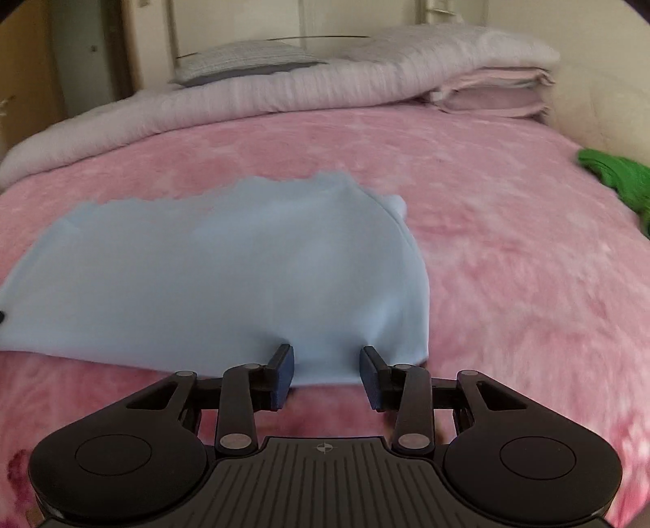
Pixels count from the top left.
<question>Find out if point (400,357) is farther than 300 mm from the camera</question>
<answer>No</answer>
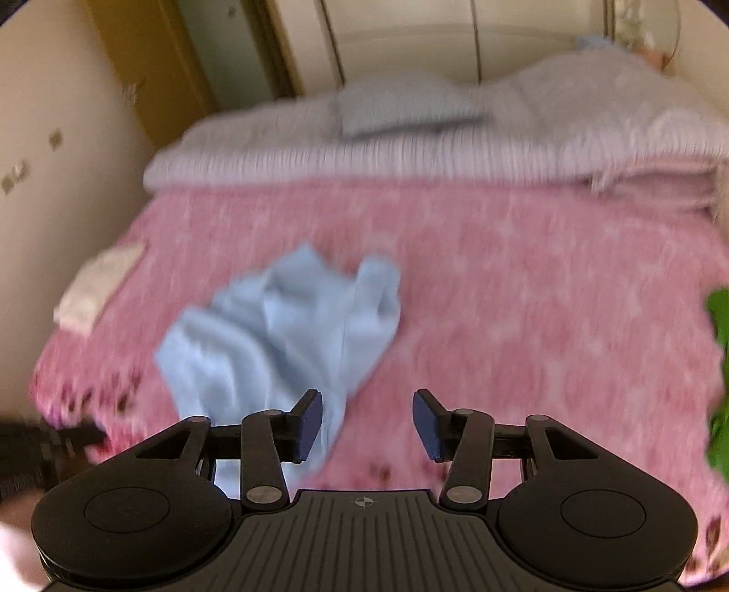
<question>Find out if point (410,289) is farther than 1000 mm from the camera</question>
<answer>No</answer>
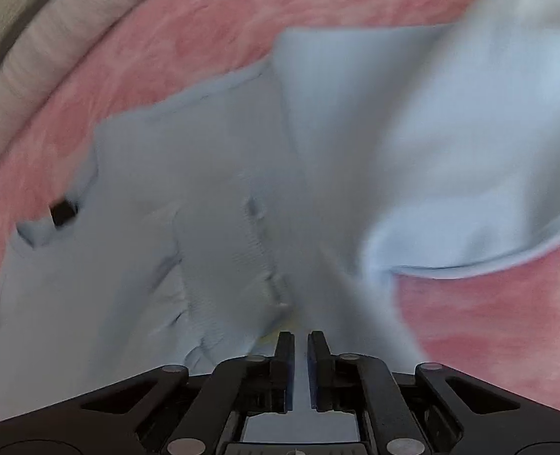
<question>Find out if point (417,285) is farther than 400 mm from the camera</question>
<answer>No</answer>
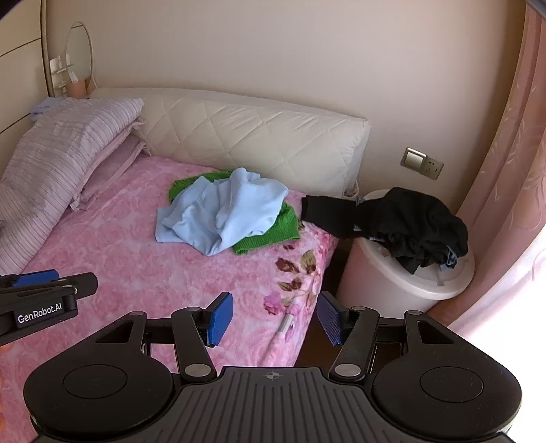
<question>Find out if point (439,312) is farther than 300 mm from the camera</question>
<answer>Yes</answer>
